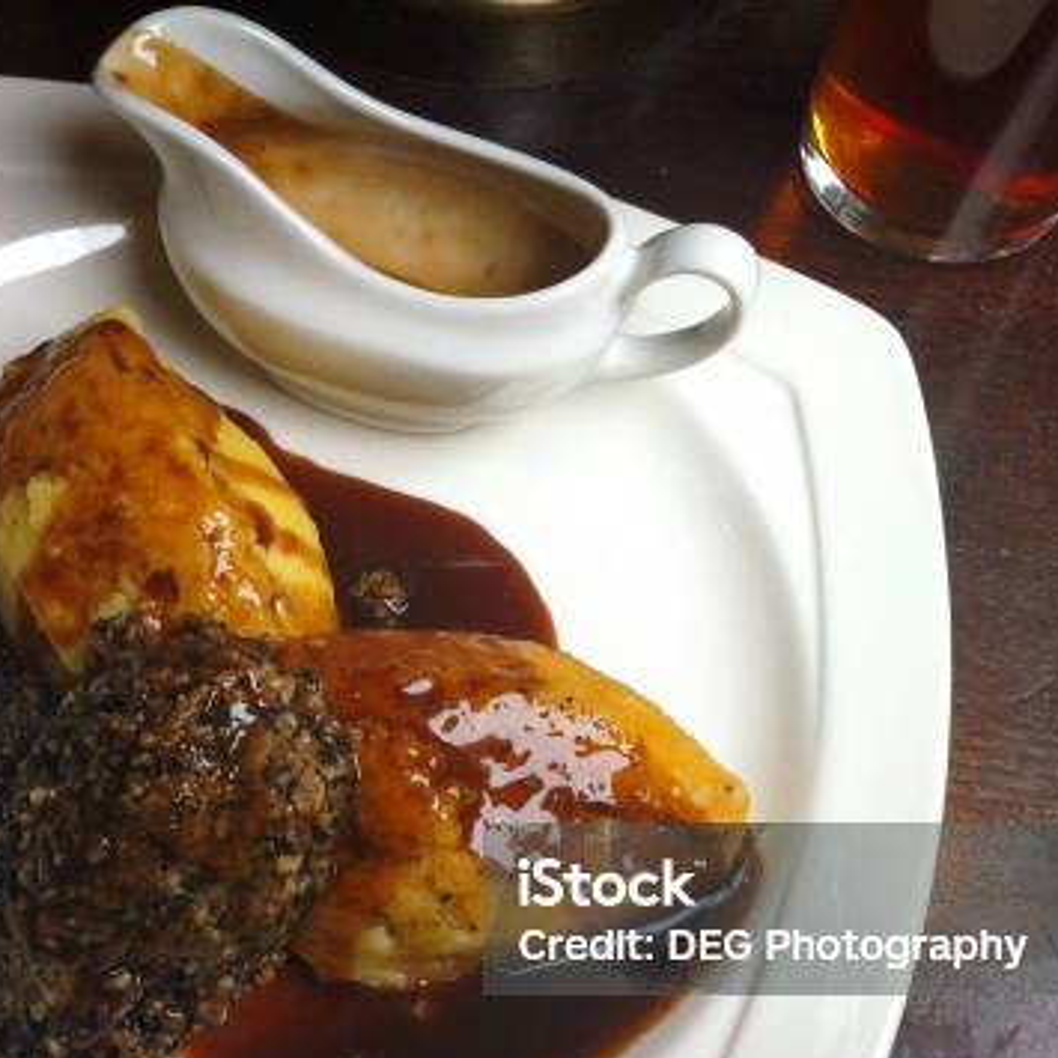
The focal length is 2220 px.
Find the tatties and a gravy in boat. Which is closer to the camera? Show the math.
Tatties: pixel (135, 502), depth ≈ 39.1 cm
Gravy in boat: pixel (368, 186), depth ≈ 44.2 cm
Comparison: 39.1 < 44.2
Closer: tatties
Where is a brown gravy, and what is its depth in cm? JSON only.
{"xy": [293, 1020], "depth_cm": 37.6}
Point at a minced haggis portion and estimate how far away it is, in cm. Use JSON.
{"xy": [132, 874], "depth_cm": 34.7}
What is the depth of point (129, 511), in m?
0.391
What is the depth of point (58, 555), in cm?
39.1
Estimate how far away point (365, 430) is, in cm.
44.9
